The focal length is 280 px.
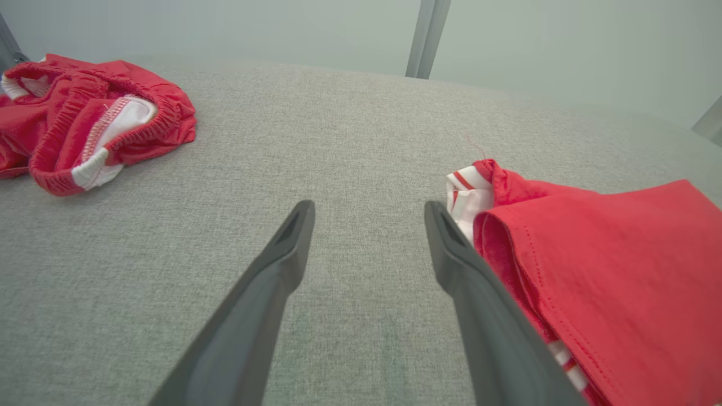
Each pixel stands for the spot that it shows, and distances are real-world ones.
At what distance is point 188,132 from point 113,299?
0.449 ft

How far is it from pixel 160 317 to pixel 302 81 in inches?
11.38

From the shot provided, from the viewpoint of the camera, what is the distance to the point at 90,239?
156 mm

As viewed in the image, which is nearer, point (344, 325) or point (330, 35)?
point (344, 325)

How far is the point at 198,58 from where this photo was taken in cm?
37.1

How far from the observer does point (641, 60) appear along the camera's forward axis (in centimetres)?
71.8

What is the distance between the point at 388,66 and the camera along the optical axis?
70.7 cm

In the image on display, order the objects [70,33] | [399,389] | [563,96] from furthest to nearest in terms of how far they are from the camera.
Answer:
[563,96], [70,33], [399,389]

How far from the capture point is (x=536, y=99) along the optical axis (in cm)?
42.2

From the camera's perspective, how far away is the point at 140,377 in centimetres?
11.9

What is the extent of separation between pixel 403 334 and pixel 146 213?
17.3 centimetres

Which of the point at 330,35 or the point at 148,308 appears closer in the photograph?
the point at 148,308

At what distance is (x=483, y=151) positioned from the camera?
0.265 m

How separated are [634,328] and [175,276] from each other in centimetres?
24.8

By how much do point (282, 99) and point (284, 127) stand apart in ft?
0.186

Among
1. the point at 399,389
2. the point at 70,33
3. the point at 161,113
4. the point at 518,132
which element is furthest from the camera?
the point at 70,33

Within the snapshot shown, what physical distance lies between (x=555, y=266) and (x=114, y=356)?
226 millimetres

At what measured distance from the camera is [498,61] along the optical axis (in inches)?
28.28

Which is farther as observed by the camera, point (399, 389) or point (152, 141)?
point (152, 141)

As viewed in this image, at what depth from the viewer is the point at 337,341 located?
0.140 m

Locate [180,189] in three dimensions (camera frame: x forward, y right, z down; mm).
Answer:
(189, -124, -3)

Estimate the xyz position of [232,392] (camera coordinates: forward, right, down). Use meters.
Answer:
(0.055, -0.026, 0.040)

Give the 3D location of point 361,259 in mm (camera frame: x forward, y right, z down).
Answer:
(171, 1, 40)
